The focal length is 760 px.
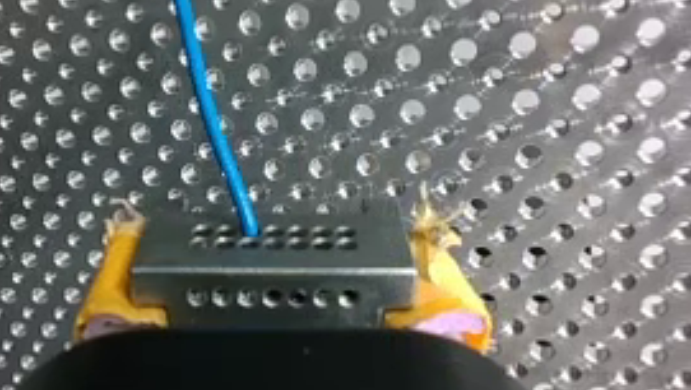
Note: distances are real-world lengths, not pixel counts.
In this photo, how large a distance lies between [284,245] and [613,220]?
0.201 metres

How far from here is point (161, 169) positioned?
1.088 ft

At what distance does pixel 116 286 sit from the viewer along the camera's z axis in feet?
0.379

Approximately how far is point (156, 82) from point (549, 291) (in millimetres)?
180

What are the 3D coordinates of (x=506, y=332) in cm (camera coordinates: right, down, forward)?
(6.4, 5.6, 31.5)

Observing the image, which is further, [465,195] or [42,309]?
[42,309]

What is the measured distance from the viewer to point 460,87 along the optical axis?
0.937 ft

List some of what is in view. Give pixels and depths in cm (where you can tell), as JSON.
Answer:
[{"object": "grey connector", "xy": [274, 274], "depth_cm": 11.1}, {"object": "blue cable", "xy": [197, 82]}]

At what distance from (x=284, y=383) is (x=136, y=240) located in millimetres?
51

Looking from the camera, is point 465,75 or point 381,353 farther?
point 465,75

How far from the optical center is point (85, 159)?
1.121 feet

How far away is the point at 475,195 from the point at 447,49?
2.22 inches

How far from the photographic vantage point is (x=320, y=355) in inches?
3.33

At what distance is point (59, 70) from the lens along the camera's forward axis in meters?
0.328

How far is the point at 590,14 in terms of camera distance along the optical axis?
26.6 centimetres

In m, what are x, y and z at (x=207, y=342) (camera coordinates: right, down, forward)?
(-0.016, 0.017, 0.086)

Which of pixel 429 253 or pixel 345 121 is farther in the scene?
pixel 345 121

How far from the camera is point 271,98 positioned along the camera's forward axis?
0.306m
